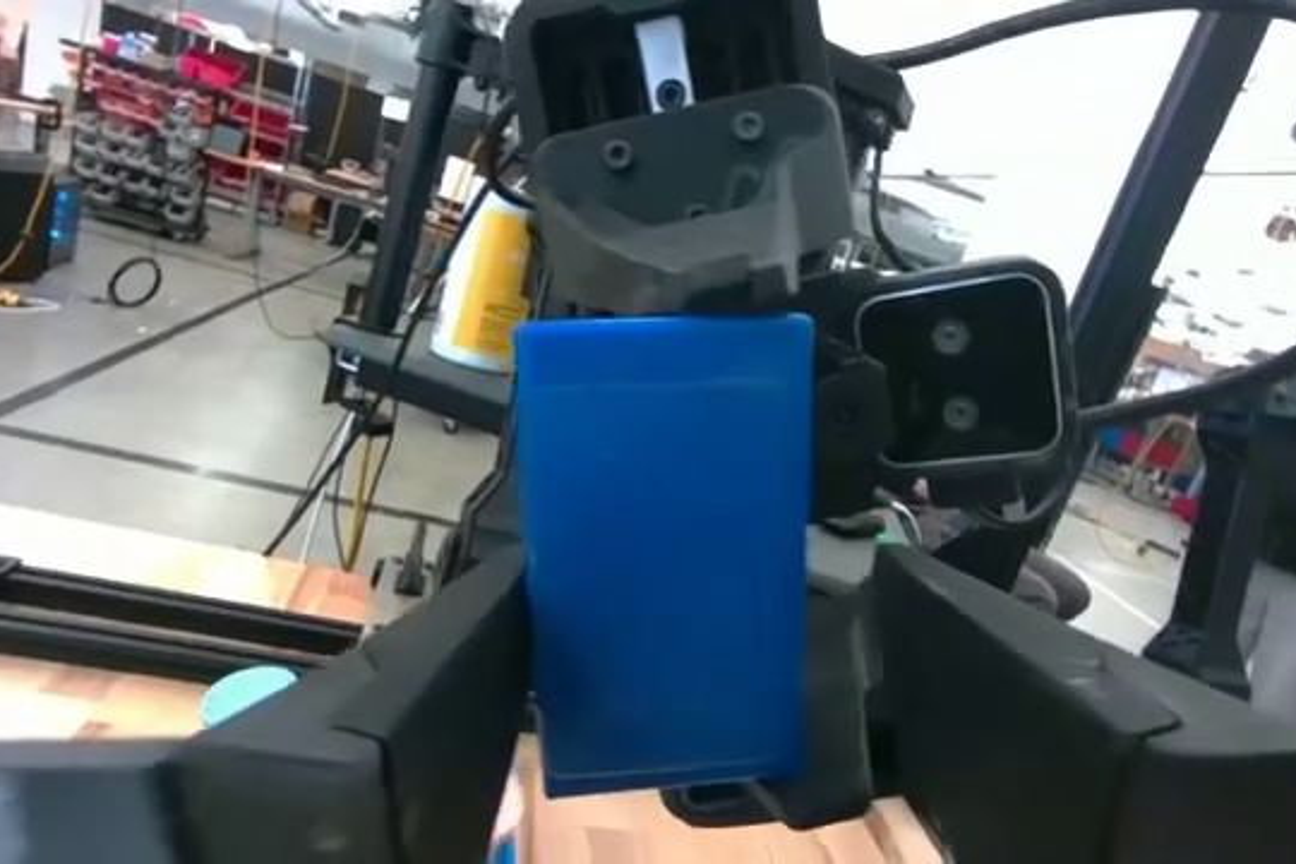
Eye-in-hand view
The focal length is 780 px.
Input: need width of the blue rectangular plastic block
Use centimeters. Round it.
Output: 3 centimetres
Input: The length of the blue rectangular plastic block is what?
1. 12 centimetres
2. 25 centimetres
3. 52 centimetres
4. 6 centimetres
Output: 4.
